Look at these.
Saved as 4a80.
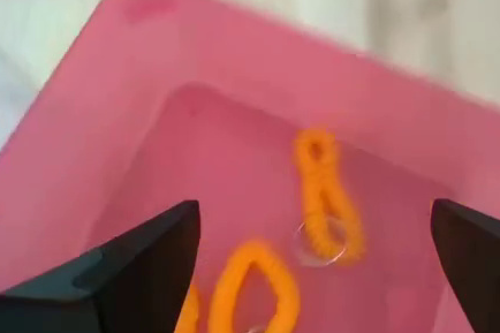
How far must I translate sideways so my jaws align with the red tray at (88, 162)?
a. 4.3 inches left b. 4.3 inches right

a

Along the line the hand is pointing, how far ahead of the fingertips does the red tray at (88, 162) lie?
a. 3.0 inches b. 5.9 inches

a

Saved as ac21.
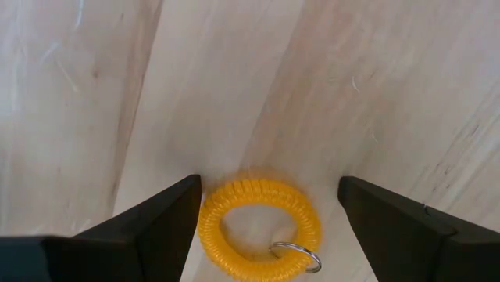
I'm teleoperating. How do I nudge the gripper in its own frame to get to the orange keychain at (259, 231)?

0.3 inches left / 0.4 inches down / 0.6 inches back.

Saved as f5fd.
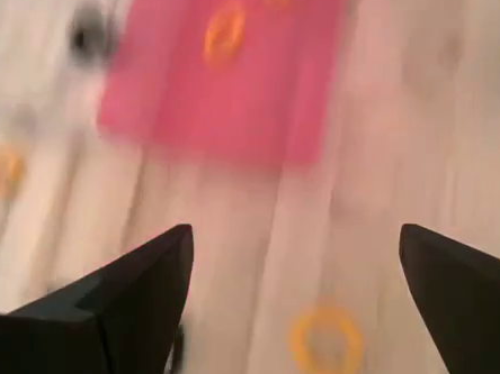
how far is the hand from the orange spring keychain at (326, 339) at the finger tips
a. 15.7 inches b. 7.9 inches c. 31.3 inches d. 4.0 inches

b

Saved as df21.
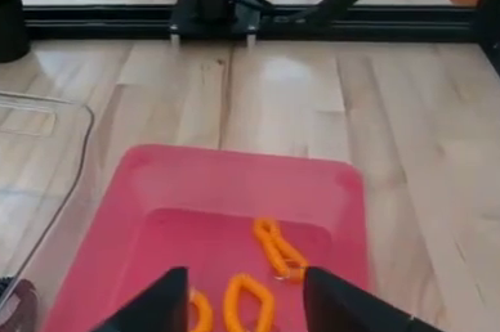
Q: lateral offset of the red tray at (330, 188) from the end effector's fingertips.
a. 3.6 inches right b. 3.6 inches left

a

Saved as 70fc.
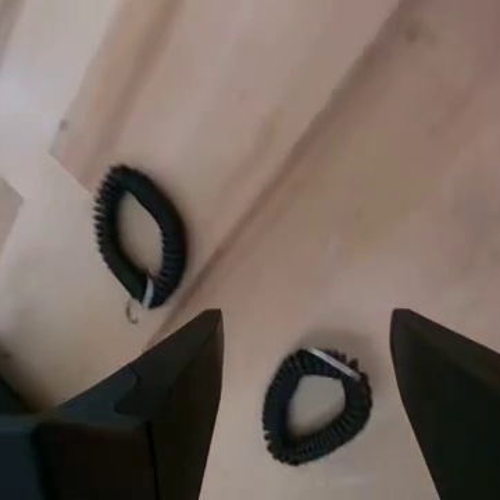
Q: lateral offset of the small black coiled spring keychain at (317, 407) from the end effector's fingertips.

0.4 inches right.

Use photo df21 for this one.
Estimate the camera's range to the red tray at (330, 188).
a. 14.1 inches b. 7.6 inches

a

